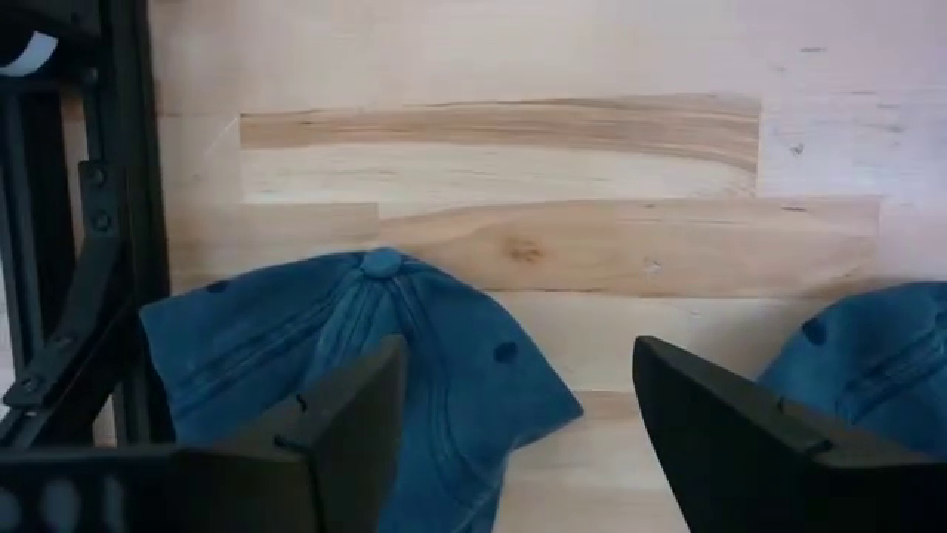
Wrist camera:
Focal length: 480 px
1. Is the claim 'the blue fabric at pixel (x=255, y=333) is not on the left side of the photo' correct?
No
2. Assuming x increases rightward, does the blue denim cap at pixel (x=860, y=367) have a smaller x-coordinate than the image's centre pixel?
No
3. Sweeping the blue denim cap at pixel (x=860, y=367) closer to the top button at pixel (x=382, y=259): fingers go on which side of the blue denim cap at pixel (x=860, y=367), right or left, in the camera view?
Right
